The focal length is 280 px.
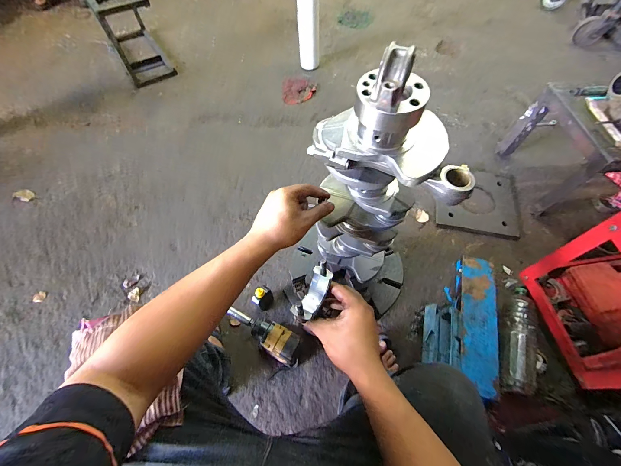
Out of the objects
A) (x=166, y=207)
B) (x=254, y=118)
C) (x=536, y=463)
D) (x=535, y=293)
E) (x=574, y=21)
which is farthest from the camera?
(x=574, y=21)

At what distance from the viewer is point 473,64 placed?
1558mm

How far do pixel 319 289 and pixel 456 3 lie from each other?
2383 millimetres

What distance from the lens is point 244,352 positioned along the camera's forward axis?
84.4cm

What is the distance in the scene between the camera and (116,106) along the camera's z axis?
1.367 meters

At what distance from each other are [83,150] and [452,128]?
1.698 metres

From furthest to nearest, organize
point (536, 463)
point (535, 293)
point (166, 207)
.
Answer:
point (166, 207), point (535, 293), point (536, 463)

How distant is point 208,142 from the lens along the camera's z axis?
4.215ft

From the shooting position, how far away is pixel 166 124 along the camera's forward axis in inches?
51.64

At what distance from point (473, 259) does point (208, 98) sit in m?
1.432

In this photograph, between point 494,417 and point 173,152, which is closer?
point 494,417

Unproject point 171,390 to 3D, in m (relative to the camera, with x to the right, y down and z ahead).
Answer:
(-0.193, 0.219, 0.388)

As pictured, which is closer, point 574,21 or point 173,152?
point 173,152

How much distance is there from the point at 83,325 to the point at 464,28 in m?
2.334

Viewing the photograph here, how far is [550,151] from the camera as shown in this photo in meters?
1.219

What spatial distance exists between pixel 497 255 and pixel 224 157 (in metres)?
1.175

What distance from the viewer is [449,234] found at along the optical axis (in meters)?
1.062

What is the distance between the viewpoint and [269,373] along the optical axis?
82.2 centimetres

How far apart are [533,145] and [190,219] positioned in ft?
5.025

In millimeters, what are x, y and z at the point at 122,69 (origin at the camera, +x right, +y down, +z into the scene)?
(-1023, -893, 1524)

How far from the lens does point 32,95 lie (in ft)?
4.590

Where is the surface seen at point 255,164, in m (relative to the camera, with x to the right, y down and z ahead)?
(-0.245, -0.307, 1.251)
